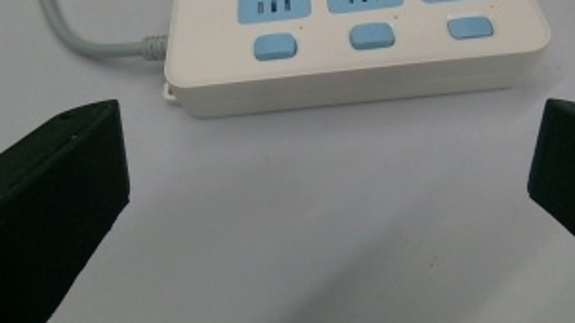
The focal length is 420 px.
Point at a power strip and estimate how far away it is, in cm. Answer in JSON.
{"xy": [404, 23], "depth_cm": 18.2}
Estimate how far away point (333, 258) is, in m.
0.162
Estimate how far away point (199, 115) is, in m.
0.198
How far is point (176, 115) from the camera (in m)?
0.204
